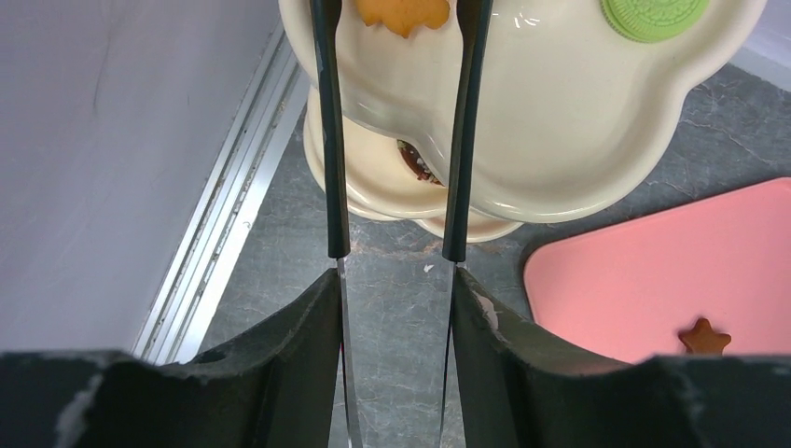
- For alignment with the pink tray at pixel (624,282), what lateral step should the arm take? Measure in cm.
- Right 23.4 centimeters.
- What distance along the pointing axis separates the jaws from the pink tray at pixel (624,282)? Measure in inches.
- 5.4 inches.
